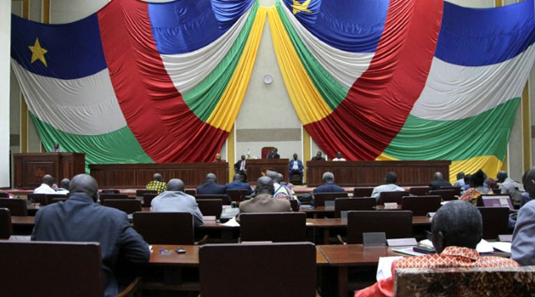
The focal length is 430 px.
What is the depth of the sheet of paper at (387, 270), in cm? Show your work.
Edge pixels: (379, 257), (402, 257)
Real size ≈ 10.8 cm
Apparent size = 402 - 379 = 23 px
Depth = focal length * real size / apparent size = 430 * 10.8 / 23 = 201.9 cm
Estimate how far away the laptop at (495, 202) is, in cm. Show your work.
Edge pixels: (481, 199), (511, 203)
Real size ≈ 27.6 cm
Apparent size = sqrt((511 - 481)^2 + (203 - 199)^2) = 30 px
Depth = focal length * real size / apparent size = 430 * 27.6 / 30 = 395.6 cm
